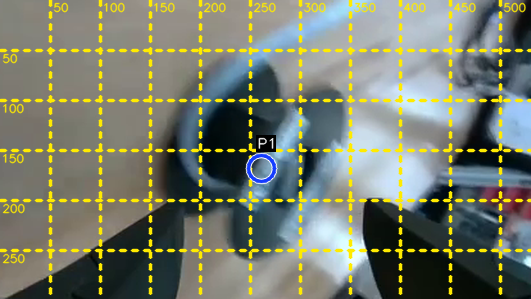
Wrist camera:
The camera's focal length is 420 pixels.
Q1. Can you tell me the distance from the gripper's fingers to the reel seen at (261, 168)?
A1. Approximately 6.1 cm

